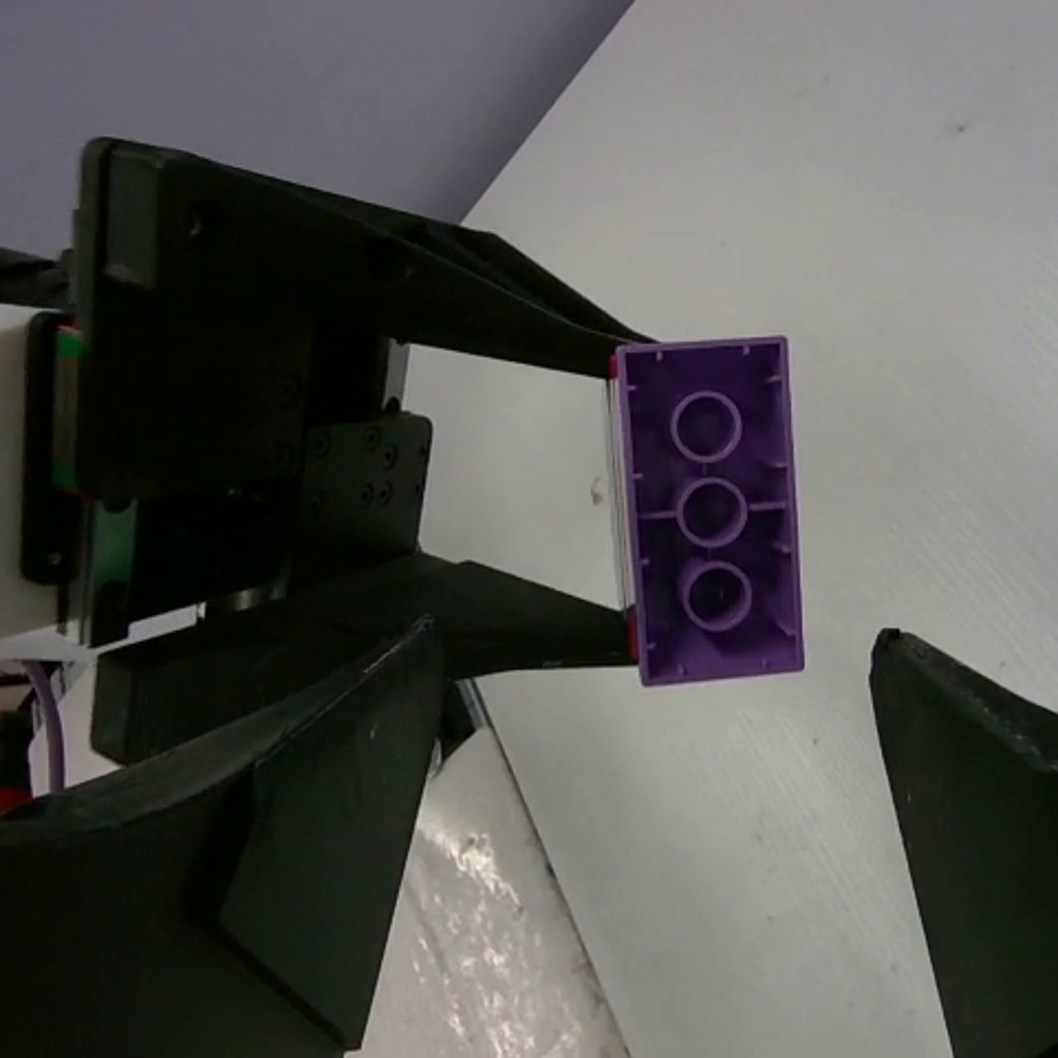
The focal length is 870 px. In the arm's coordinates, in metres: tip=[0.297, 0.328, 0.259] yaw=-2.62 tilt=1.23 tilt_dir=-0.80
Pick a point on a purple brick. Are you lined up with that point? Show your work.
Purple brick: at (702, 406)
Where the gripper would land if lowered straight down: (720, 661)
Error right in the image ≈ 0.008 m, after correcting for the viewing angle (in raw pixels, the point is left of the landing spot)
Error up in the image ≈ 0.044 m
Image right, in the arm's axes = (cos(yaw), sin(yaw)) = (cos(-2.62), sin(-2.62)) = (-0.867, -0.498)
Image up, in the arm's axes = (-sin(yaw), cos(yaw)) = (0.498, -0.867)
Move = error right × image right + error up × image up = 0.008 × (-0.867, -0.498) + 0.044 × (0.498, -0.867) = (0.015, -0.042) m
Target = tip + move = (0.297, 0.328) + (0.015, -0.042) = (0.312, 0.286) m
Distance to move = √(0.015² + (-0.042)²) = 0.045 m
Lined up (within 0.02 m)? 0.045 ≥ 0.02, so no
